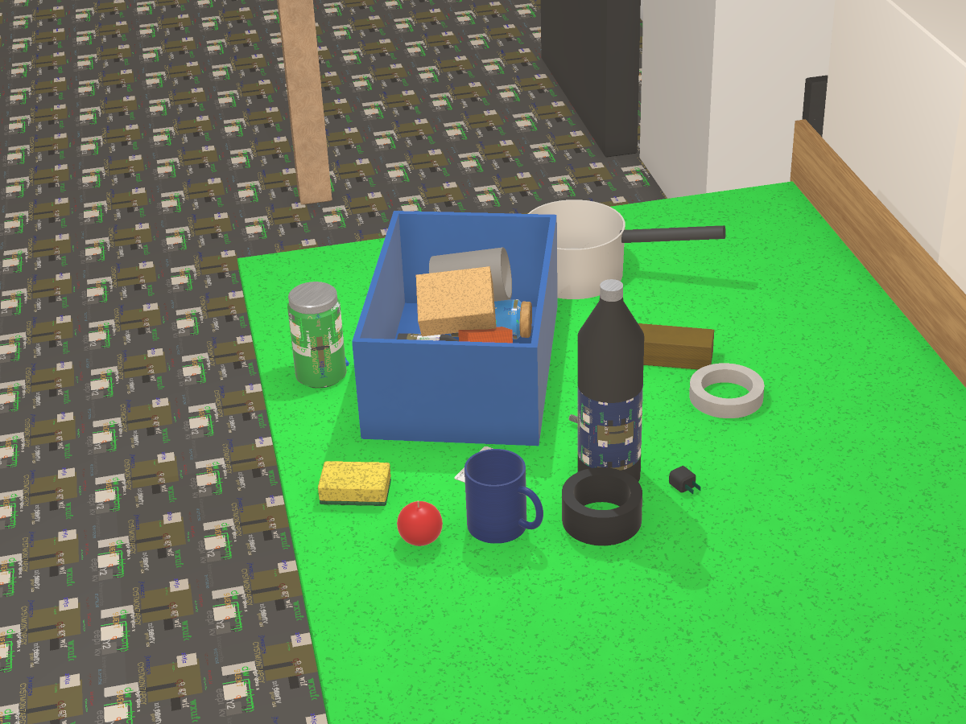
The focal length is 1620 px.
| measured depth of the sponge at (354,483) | 2.22 metres |
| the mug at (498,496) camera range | 2.11 metres |
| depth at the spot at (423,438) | 2.34 metres |
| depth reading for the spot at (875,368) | 2.46 metres |
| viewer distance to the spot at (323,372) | 2.44 metres |
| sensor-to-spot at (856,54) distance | 3.20 metres |
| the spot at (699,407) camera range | 2.38 metres |
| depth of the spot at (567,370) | 2.48 metres |
